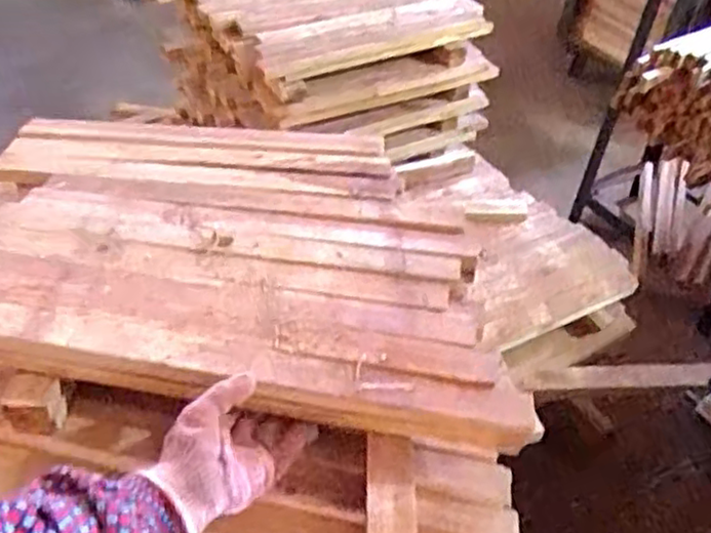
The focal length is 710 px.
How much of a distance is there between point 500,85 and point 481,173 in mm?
1335

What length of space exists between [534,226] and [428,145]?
0.286m

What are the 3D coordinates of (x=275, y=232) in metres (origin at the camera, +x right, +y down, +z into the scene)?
(-0.087, -0.037, 0.771)

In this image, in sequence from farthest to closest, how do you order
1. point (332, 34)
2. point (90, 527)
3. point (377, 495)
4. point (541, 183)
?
point (541, 183) → point (332, 34) → point (377, 495) → point (90, 527)

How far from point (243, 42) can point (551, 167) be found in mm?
1727

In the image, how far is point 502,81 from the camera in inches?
108.45

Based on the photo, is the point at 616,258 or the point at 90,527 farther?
the point at 616,258

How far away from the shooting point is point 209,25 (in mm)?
1434

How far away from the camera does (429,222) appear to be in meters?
0.797

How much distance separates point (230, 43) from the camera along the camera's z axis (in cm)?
138.5

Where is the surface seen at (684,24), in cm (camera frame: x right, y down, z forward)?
(90.2, -66.5, 194.2)

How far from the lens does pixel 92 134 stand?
97.5 centimetres

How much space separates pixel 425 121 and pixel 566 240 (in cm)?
38.5

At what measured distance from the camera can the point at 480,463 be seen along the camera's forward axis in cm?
67.1

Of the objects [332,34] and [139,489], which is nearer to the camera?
[139,489]

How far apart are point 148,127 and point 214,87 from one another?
60.2 centimetres

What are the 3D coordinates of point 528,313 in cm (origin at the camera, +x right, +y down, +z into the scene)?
(31.3, 8.4, 127.7)

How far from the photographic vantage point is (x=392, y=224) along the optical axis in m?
0.790

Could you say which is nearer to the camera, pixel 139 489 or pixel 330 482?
pixel 139 489

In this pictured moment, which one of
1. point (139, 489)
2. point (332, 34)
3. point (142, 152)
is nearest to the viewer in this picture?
point (139, 489)

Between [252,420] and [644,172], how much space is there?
1.809 m

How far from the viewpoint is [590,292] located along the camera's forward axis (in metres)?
1.363

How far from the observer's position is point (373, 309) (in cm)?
69.5
